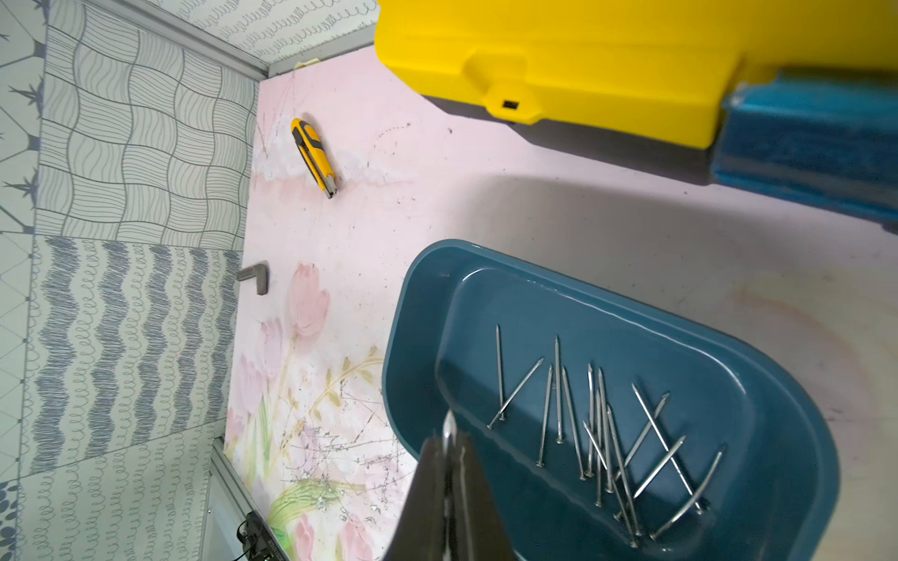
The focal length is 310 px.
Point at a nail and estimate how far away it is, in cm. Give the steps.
Pixel: (540, 359)
Endpoints: (488, 428), (541, 358)
Span in the image = sqrt((541 - 488)^2 + (428 - 358)^2) = 88 px
Actual span ≈ 7.7 cm
Depth = focal length * actual span / span in the image = 310 * 7.7 / 88 = 27.1 cm
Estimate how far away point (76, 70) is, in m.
0.452
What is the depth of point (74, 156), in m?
0.465
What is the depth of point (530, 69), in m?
0.102
